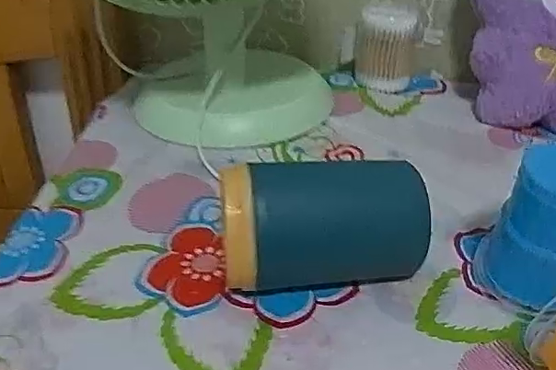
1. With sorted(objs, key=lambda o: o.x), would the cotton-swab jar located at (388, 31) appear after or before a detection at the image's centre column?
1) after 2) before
1
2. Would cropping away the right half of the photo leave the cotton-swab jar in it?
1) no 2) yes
1
